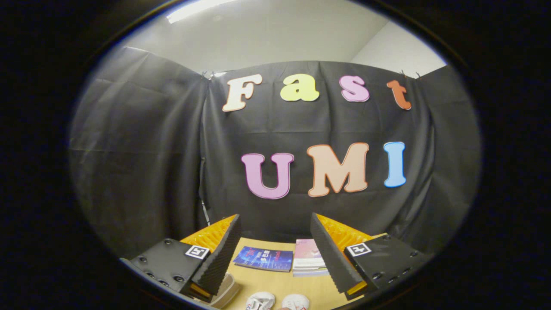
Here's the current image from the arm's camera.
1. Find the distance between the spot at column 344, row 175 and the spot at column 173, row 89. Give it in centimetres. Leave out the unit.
122.6
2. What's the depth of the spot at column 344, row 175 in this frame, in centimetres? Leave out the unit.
68.9
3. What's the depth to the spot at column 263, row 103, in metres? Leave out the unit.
0.800
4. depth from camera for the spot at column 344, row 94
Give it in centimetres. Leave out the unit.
68.0
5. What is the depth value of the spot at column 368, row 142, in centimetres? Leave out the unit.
65.5
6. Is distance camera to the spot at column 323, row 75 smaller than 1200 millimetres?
Yes.
